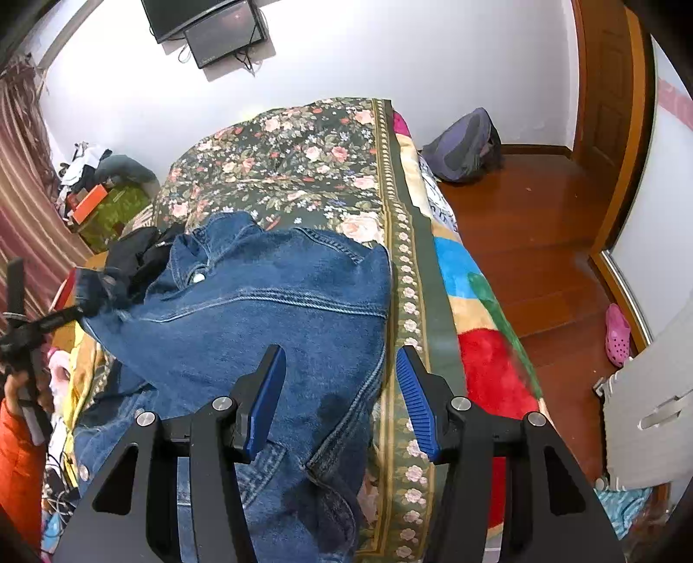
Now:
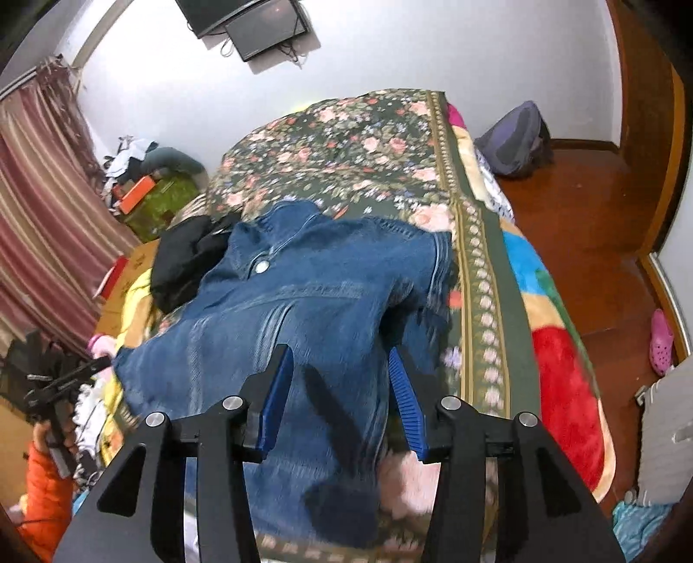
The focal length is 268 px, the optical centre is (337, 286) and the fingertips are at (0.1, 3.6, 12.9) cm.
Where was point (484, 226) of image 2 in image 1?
[414, 232]
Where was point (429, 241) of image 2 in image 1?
[354, 250]
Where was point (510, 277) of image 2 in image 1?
[438, 282]
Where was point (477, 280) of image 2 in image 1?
[402, 286]
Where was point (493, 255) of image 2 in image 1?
[421, 261]
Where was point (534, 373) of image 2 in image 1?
[459, 375]
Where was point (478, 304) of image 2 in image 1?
[402, 309]
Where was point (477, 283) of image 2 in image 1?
[402, 288]
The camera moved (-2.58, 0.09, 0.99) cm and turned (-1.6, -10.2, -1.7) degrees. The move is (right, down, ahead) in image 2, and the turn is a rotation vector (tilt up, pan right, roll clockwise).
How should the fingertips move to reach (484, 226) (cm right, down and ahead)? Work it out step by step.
Match in image 1: (414, 232)
Lens distortion: too large to triangulate
Estimated depth ≈ 28.4 cm
Right of the camera ≈ 17.7 cm
Down from the camera ≈ -7.3 cm
From the fingertips = (right, down, depth) - fingertips = (17.7, -7.3, 28.4) - (0.1, 3.6, 12.9) = (17.6, -10.9, 15.5) cm
Is that point where the fingertips would close? no
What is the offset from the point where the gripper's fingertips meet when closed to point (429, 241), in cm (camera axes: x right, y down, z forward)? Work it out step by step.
Match in image 1: (354, 250)
Lens distortion: too large to triangulate
Estimated depth ≈ 22.4 cm
Right of the camera ≈ 8.1 cm
Down from the camera ≈ -4.0 cm
From the fingertips = (right, down, depth) - fingertips = (8.1, -4.0, 22.4) - (0.1, 3.6, 12.9) = (8.0, -7.6, 9.5) cm
Is that point where the fingertips would close? no
